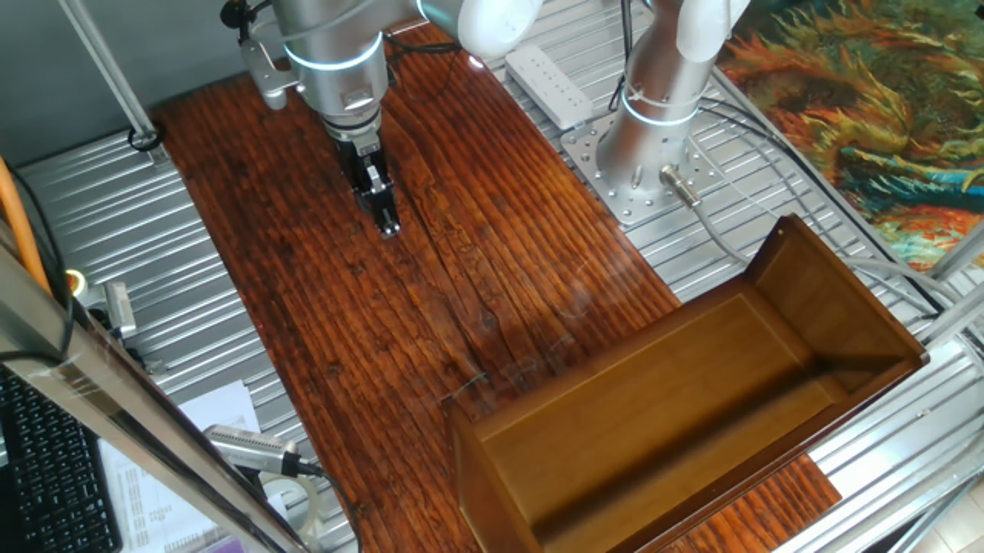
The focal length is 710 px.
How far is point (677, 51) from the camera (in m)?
0.98
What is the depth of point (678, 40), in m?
0.97
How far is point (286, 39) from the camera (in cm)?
69.7
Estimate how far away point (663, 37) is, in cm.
98.4
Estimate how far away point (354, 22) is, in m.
0.68
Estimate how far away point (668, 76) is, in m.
1.03
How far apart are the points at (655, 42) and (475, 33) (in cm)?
44.0
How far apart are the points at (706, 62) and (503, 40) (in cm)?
45.9
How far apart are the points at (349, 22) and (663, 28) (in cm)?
48.7
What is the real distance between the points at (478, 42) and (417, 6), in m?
0.08
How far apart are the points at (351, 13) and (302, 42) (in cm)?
5.9
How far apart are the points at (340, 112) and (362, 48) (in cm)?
8.5
